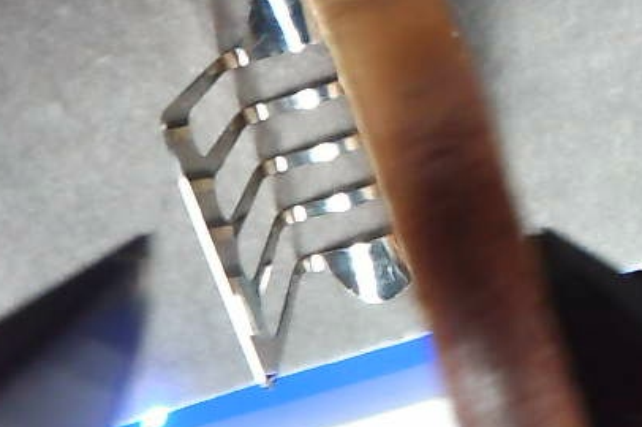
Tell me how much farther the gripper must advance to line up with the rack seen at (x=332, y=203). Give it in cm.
That'd be 10.3 cm.

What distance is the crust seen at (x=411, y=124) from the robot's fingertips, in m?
It's 0.043 m.

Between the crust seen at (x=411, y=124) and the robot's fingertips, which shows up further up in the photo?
The crust seen at (x=411, y=124) is further up in the photo.

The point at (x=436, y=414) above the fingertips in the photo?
No.

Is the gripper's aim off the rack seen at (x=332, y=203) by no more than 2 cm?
No

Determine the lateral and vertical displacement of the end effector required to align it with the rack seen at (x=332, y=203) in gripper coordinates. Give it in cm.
The gripper should go 0.4 cm left and 4.4 cm down.

